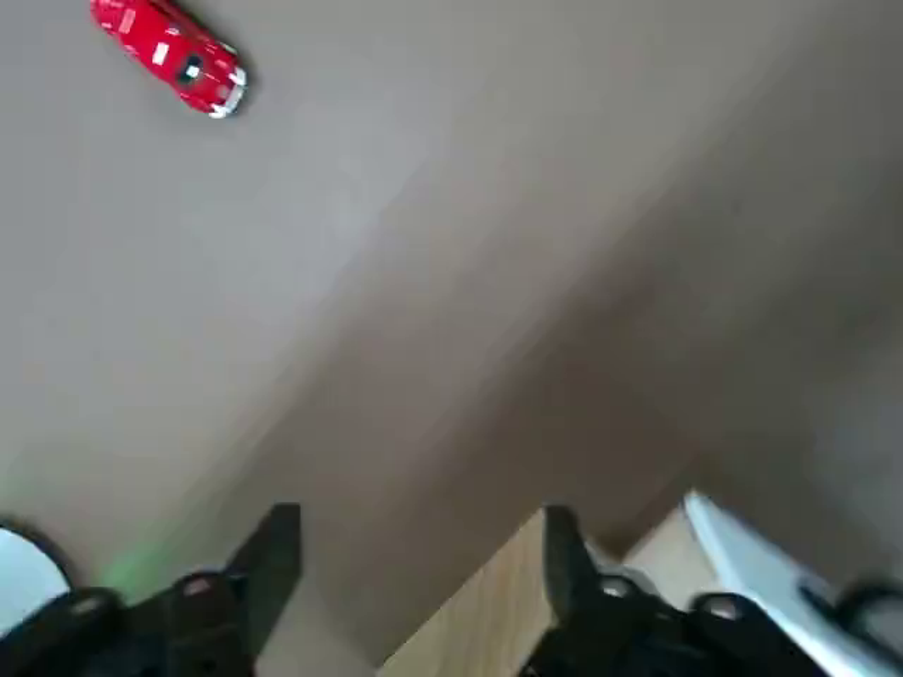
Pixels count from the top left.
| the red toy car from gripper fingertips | 36.0 cm |
